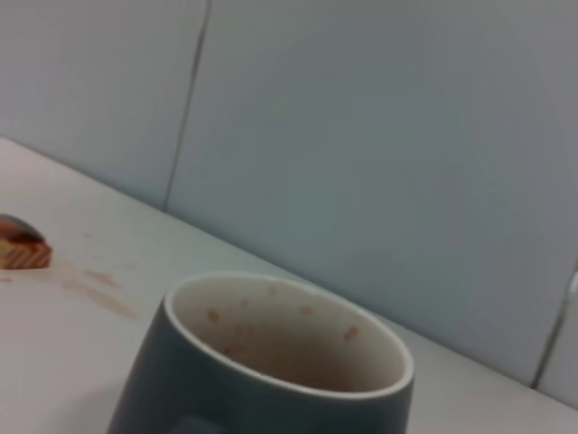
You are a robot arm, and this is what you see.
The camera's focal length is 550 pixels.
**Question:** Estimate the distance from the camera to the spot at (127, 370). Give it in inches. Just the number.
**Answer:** 11.3

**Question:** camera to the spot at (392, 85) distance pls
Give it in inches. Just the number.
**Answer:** 19.9

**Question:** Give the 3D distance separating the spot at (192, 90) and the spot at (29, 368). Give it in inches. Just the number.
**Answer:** 15.6

